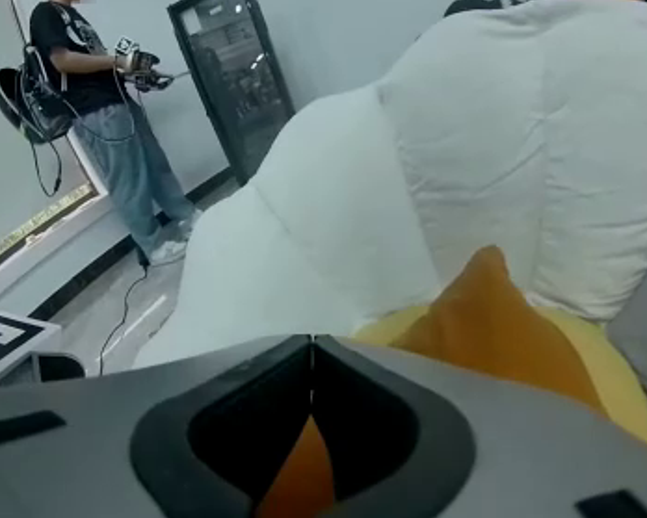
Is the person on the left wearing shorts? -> No, the person is wearing long blue jeans.
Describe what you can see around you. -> A large, puffy white piece that looks like soft seating fills much of the view, with a pointed orange item and something yellow in front of it. On the left, a person in a dark T-shirt and jeans stands holding a device with cables, near a dark-framed glass panel. Your grey and black gripper is across the bottom.
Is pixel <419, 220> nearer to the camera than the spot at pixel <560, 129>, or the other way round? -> The spot at pixel <560, 129>.
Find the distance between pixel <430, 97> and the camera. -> Around 30.4 cm.
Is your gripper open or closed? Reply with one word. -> Closed
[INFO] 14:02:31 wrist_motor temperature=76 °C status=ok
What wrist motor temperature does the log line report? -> 76 °C
